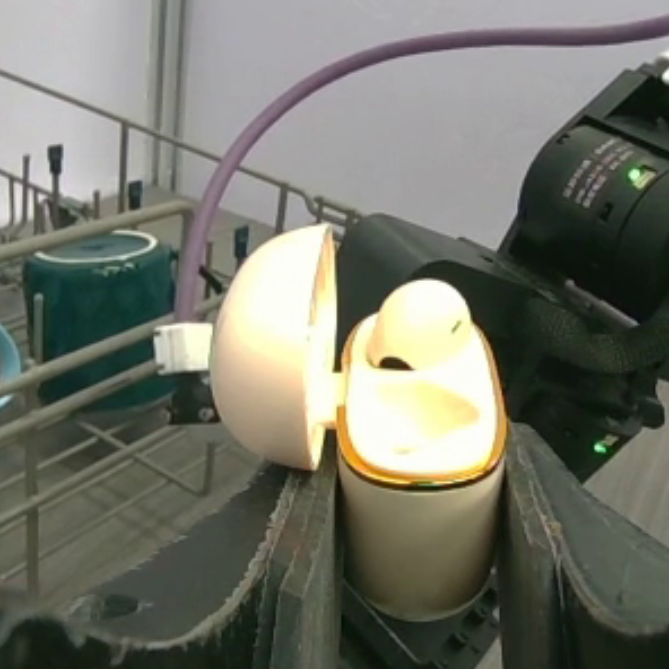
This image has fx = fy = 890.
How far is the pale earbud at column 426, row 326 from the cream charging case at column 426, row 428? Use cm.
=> approx. 2.0 cm
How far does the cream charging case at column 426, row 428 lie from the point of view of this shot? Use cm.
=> approx. 11.2 cm
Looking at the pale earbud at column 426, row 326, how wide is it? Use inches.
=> approx. 0.6 in
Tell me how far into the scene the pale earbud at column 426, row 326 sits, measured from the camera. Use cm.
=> approx. 12.7 cm
